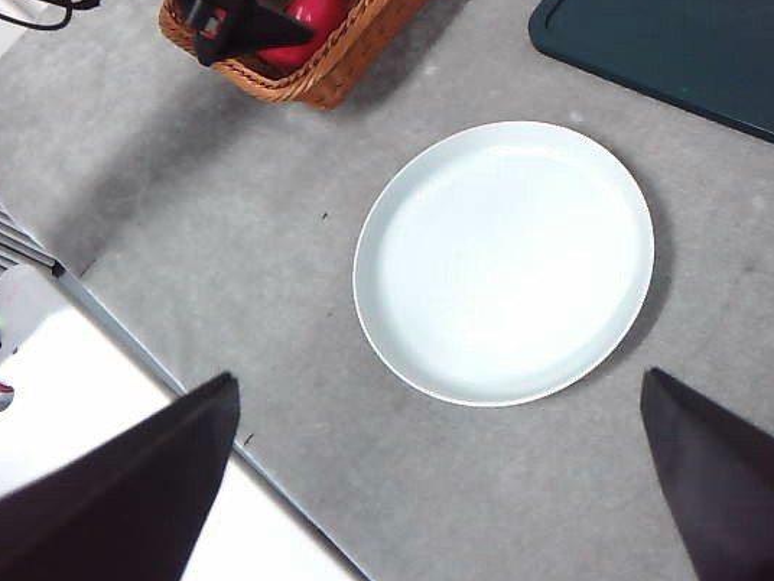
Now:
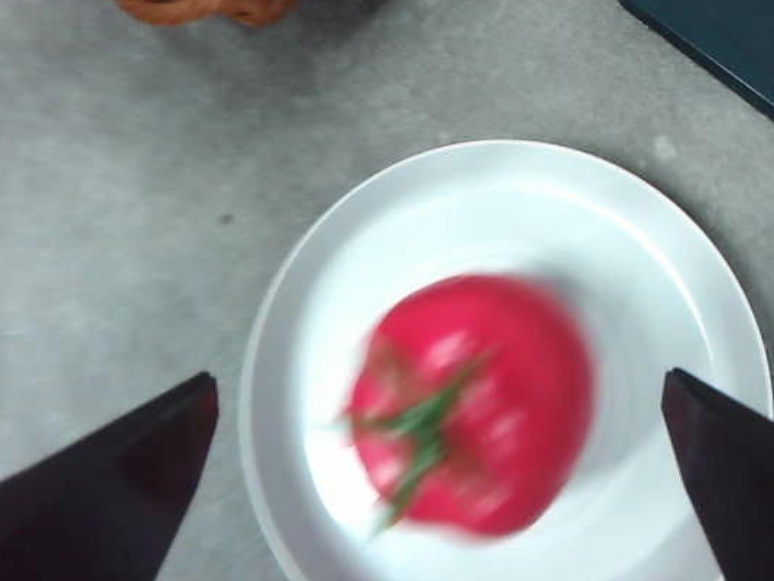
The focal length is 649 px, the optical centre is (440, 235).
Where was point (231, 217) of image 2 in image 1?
[327, 213]
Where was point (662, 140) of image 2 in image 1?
[574, 113]
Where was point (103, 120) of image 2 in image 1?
[239, 180]
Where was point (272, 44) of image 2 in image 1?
[339, 116]
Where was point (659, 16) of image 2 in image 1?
[559, 51]
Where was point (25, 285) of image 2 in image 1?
[200, 283]
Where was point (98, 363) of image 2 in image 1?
[255, 314]
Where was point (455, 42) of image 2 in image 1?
[448, 91]
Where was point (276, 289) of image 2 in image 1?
[363, 236]
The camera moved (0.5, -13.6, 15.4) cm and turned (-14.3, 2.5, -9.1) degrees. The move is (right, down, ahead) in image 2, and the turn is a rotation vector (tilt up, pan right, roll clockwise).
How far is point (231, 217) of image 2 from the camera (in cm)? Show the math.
In image 1: (327, 213)
Lens distortion: small
Corrected for the turn = (327, 213) rotated by (14.3, -2.5, 9.1) degrees = (310, 24)
Parallax in y = 24 - 217 = -193 px
Pixels from centre = 24 - 235 = -211 px
Depth = (focal length · move down - pixels from centre · move ahead) / parallax = (649 · (-13.6) - (-211) · 15.4) / (-193) = (-8826.4 - (-3249.4)) / (-193) = -5577 / (-193) = 28.9 cm
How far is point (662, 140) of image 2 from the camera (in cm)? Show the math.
In image 1: (574, 113)
Lens distortion: small
Corrected for the turn = (574, 113) rotated by (14.3, -2.5, 9.1) degrees = (586, -41)
Parallax in y = -41 - 140 = -181 px
Pixels from centre = -41 - 235 = -276 px
Depth = (focal length · move down - pixels from centre · move ahead) / parallax = (649 · (-13.6) - (-276) · 15.4) / (-181) = (-8826.4 - (-4250.4)) / (-181) = -4576 / (-181) = 25.3 cm
